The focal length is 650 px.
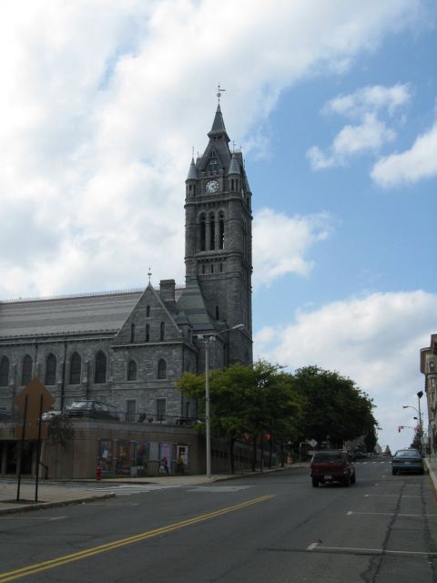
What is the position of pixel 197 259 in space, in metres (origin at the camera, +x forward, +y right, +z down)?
(78.69, -2.57, -3.89)

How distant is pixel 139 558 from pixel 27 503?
11.2 m

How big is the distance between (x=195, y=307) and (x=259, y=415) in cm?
2624

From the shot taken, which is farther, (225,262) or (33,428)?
(225,262)

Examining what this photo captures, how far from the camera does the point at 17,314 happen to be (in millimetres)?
78062

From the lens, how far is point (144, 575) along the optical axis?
31.0 feet

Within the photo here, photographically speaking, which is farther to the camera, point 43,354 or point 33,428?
point 43,354

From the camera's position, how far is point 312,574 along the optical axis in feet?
31.5

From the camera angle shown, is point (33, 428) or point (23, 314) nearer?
point (33, 428)

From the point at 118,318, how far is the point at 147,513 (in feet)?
178

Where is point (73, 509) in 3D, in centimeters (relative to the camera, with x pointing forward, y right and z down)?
(1994, -443, 665)

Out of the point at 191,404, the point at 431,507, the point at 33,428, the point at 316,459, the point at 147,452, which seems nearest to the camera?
the point at 431,507

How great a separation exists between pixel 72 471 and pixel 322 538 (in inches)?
1103

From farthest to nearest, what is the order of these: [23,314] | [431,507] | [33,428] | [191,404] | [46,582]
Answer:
[23,314] → [191,404] → [33,428] → [431,507] → [46,582]

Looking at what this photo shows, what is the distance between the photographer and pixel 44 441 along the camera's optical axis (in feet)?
128

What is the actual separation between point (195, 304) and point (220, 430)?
26.0m

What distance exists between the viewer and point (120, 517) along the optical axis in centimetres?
1717

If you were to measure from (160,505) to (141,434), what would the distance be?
76.6ft

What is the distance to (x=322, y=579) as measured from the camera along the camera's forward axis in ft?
30.4

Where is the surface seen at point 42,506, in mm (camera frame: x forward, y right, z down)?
(20250, -5456, 6640)

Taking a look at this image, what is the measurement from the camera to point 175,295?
75375mm

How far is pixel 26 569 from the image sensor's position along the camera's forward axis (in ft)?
32.4

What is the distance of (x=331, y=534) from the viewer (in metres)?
13.8
